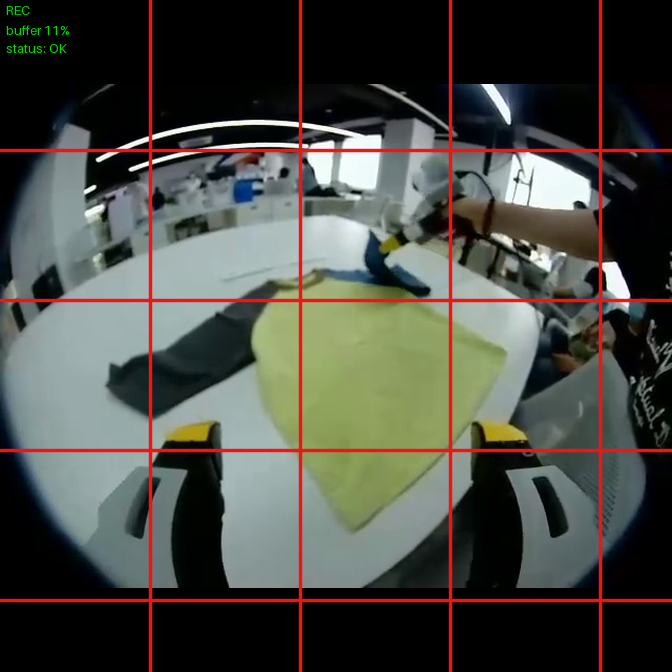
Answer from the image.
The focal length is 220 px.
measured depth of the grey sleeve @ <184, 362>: 250 millimetres
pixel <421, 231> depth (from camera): 304 millimetres
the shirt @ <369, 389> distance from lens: 262 millimetres
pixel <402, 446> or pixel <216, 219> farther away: pixel <216, 219>
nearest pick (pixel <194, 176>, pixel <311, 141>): pixel <194, 176>
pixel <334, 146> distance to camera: 4524 millimetres
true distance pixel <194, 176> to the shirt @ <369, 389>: 6374 millimetres
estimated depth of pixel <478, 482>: 68 millimetres
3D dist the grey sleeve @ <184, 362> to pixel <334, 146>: 6617 millimetres
